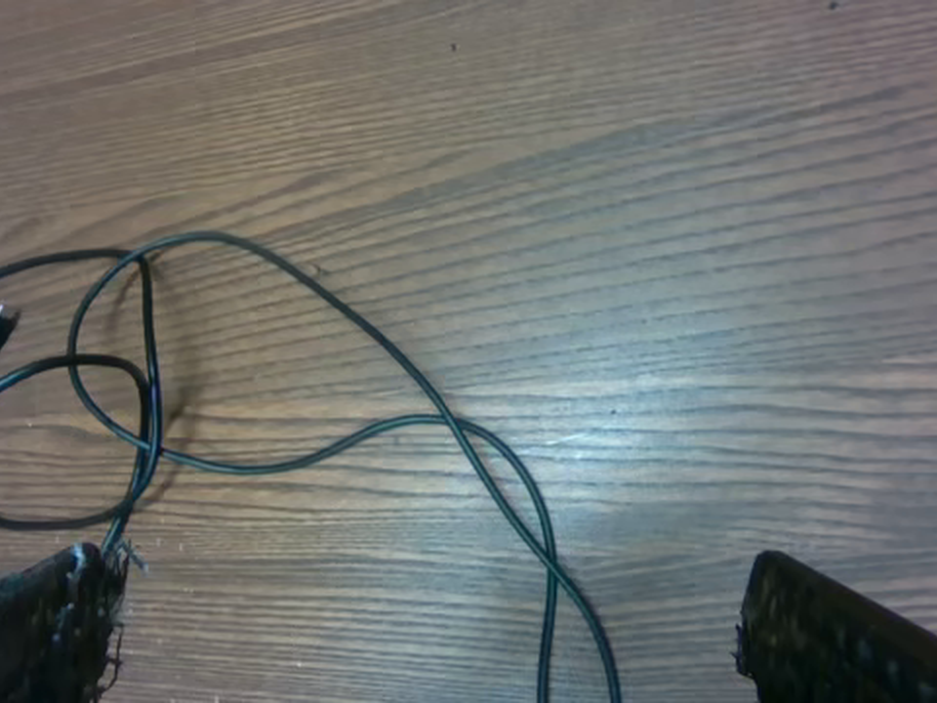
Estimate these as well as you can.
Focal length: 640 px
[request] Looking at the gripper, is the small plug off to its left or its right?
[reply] left
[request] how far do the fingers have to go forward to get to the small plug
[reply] 10.0 inches
